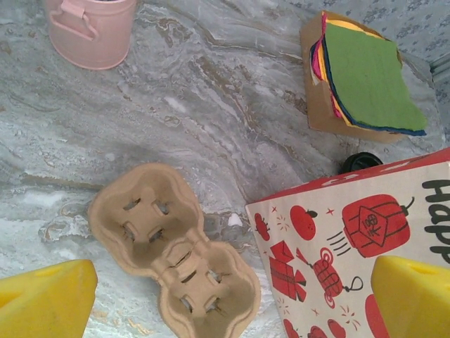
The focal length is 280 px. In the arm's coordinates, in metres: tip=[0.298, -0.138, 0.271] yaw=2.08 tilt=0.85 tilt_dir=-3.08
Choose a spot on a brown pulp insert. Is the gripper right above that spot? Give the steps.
Brown pulp insert: pixel (145, 216)
Spot straight below the gripper: (139, 261)
Gap right in the image ≈ 0.008 m
Gap up in the image ≈ 0.049 m
Image right, in the arm's axes = (cos(yaw), sin(yaw)) = (cos(2.08), sin(2.08)) = (-0.487, 0.873)
Image up, in the arm's axes = (-sin(yaw), cos(yaw)) = (-0.873, -0.487)
Move = gap right × image right + gap up × image up = 0.008 × (-0.487, 0.873) + 0.049 × (-0.873, -0.487) = (-0.047, -0.017) m
Goal = tip + move = (0.298, -0.138) + (-0.047, -0.017) = (0.251, -0.155) m
Length of the move = √((-0.047)² + (-0.017)²) = 0.050 m
Lined up (within 0.02 m)? 0.050 ≥ 0.02, so no
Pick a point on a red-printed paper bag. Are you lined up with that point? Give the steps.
Red-printed paper bag: pixel (322, 230)
Spot straight below the gripper: (139, 261)
Gap right in the image ≈ 0.157 m
Gap up in the image ≈ 0.028 m
Image right, in the arm's axes = (cos(yaw), sin(yaw)) = (cos(2.08), sin(2.08)) = (-0.487, 0.873)
Image up, in the arm's axes = (-sin(yaw), cos(yaw)) = (-0.873, -0.487)
Move = gap right × image right + gap up × image up = 0.157 × (-0.487, 0.873) + 0.028 × (-0.873, -0.487) = (-0.101, 0.123) m
Goal = tip + move = (0.298, -0.138) + (-0.101, 0.123) = (0.197, -0.015) m
Length of the move = √((-0.101)² + 0.123²) = 0.159 m
Lined up (within 0.02 m)? 0.159 ≥ 0.02, so no
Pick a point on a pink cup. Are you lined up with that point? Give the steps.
Pink cup: pixel (89, 29)
Spot straight below the gripper: (139, 261)
Gap right in the image ≈ -0.075 m
Gap up in the image ≈ 0.222 m
Image right, in the arm's axes = (cos(yaw), sin(yaw)) = (cos(2.08), sin(2.08)) = (-0.487, 0.873)
Image up, in the arm's axes = (-sin(yaw), cos(yaw)) = (-0.873, -0.487)
Move = gap right × image right + gap up × image up = -0.075 × (-0.487, 0.873) + 0.222 × (-0.873, -0.487) = (-0.157, -0.174) m
Goal = tip + move = (0.298, -0.138) + (-0.157, -0.174) = (0.141, -0.312) m
Length of the move = √((-0.157)² + (-0.174)²) = 0.234 m
Lined up (within 0.02 m)? 0.234 ≥ 0.02, so no
